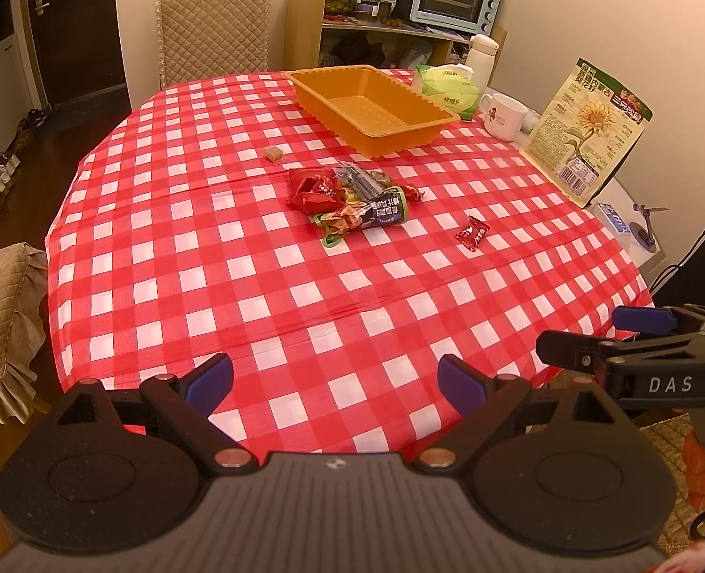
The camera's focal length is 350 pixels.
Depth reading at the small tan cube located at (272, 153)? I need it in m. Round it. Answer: ~0.48 m
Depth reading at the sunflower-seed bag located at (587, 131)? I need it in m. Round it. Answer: ~0.51 m
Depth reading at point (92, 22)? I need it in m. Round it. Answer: ~1.56 m
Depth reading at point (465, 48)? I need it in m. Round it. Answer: ~1.32 m
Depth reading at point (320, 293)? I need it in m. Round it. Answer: ~0.36 m
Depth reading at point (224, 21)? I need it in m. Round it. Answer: ~0.95 m
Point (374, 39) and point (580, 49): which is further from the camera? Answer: Point (374, 39)
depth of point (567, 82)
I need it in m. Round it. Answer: ~0.52 m
